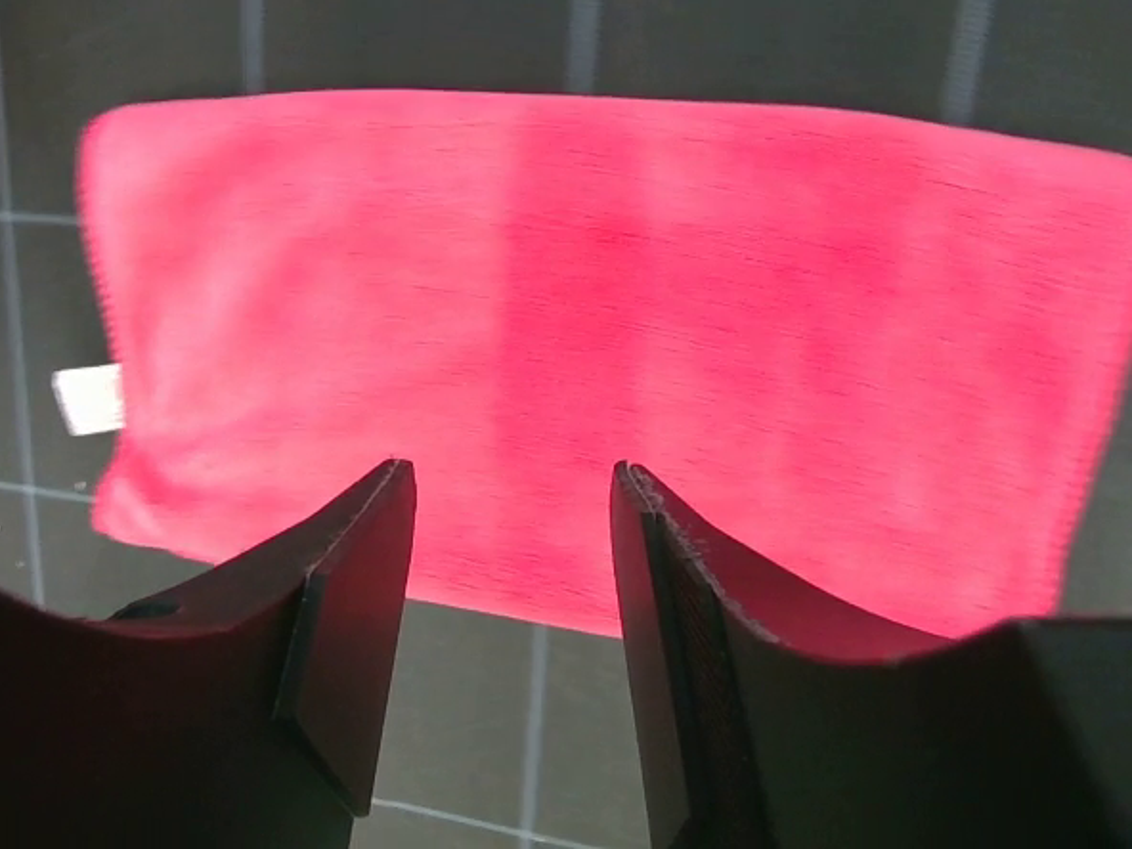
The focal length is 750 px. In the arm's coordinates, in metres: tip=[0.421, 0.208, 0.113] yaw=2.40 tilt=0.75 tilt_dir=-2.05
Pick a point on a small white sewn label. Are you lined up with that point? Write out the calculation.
Small white sewn label: at (88, 391)
Going straight down, the gripper lands at: (575, 411)
Gap right in the picture: about -0.174 m
Gap up in the picture: about -0.001 m
Picture right, in the arm's axes = (cos(yaw), sin(yaw)) = (cos(2.40), sin(2.40)) = (-0.737, 0.675)
Picture up, in the arm's axes = (-sin(yaw), cos(yaw)) = (-0.675, -0.737)
Move = gap right * picture right + gap up * picture up = -0.174 * (-0.737, 0.675) + (-0.001) * (-0.675, -0.737) = (0.129, -0.117) m
New position = tip + move = (0.421, 0.208) + (0.129, -0.117) = (0.550, 0.091) m
Length of the move = sqrt(0.129^2 + (-0.117)^2) = 0.174 m
Lined up (within 0.02 m)? 0.174 >= 0.02, so no
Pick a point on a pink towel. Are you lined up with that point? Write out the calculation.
Pink towel: at (849, 322)
Going straight down, the gripper lands at: (575, 411)
Gap right in the picture: about 0.075 m
Gap up in the picture: about 0.028 m
Picture right, in the arm's axes = (cos(yaw), sin(yaw)) = (cos(2.40), sin(2.40)) = (-0.737, 0.675)
Picture up, in the arm's axes = (-sin(yaw), cos(yaw)) = (-0.675, -0.737)
Move = gap right * picture right + gap up * picture up = 0.075 * (-0.737, 0.675) + 0.028 * (-0.675, -0.737) = (-0.074, 0.030) m
New position = tip + move = (0.421, 0.208) + (-0.074, 0.030) = (0.347, 0.238) m
Length of the move = sqrt((-0.074)^2 + 0.030^2) = 0.080 m
Lined up (within 0.02 m)? 0.080 >= 0.02, so no
